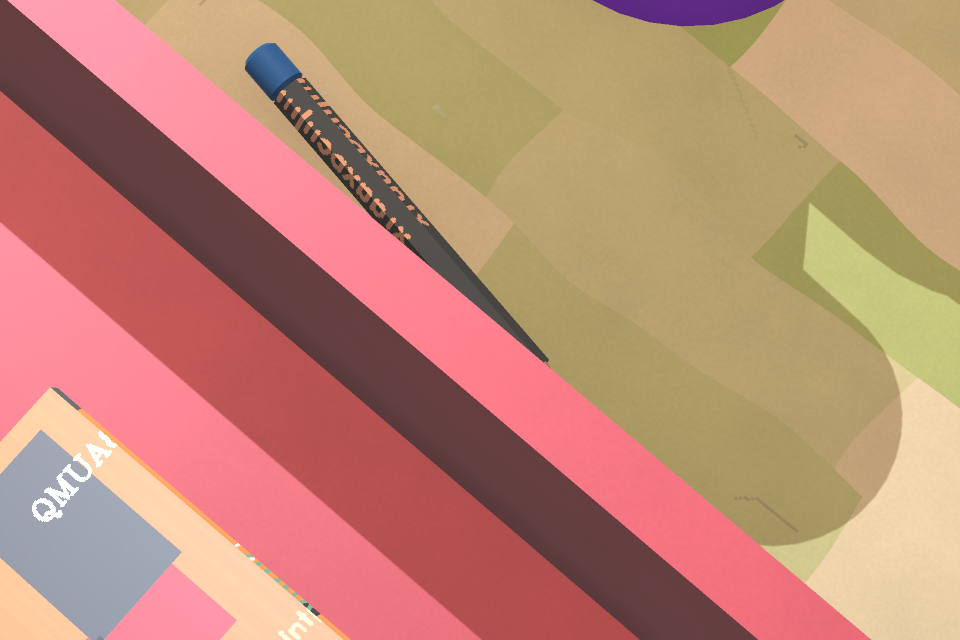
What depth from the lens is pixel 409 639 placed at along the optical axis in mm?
535

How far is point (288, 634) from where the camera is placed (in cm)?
45.6

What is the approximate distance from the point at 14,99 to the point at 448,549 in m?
0.126

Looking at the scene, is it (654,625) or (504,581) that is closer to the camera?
(654,625)

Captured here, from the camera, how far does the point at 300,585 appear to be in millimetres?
538

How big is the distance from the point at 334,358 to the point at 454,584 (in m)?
0.053

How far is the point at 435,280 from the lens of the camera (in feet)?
1.411

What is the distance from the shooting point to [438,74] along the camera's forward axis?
22.11 inches

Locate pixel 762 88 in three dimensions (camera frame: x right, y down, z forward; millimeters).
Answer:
(58, -47, 561)

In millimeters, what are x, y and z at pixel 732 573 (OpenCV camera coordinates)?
(39, 39, 420)

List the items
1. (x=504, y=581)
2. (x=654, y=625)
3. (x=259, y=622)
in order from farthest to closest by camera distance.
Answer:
(x=504, y=581), (x=654, y=625), (x=259, y=622)

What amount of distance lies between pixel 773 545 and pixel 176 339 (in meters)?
0.125

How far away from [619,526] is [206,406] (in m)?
0.141

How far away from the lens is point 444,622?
536 mm

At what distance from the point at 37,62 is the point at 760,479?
0.549 feet

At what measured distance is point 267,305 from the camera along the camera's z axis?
527mm

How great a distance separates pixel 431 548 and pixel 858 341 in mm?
95

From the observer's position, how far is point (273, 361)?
547mm

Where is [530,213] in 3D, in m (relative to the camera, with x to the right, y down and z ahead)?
(0.010, -0.022, 0.556)

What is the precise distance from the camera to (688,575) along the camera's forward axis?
420 millimetres

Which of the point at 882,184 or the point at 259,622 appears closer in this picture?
the point at 259,622

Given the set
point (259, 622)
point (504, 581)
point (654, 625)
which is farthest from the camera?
point (504, 581)
